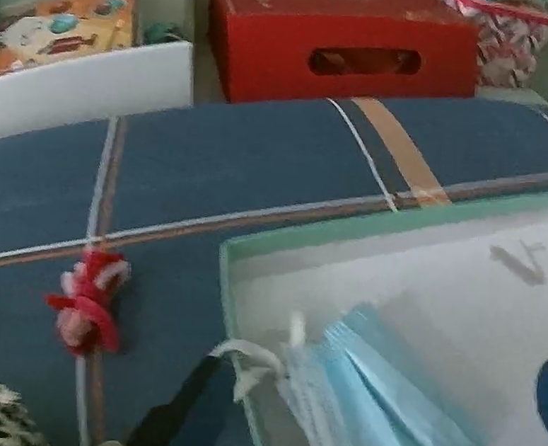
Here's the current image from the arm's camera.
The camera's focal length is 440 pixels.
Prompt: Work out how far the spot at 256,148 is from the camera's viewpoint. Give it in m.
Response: 0.327 m.

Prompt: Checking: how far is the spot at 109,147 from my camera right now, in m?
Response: 0.324 m.

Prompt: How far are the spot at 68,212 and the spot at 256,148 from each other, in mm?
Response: 145 mm.

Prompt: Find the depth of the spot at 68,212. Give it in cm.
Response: 27.3 cm.

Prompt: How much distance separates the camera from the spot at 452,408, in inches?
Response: 6.4 in.

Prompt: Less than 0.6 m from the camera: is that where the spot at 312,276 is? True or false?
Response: True.

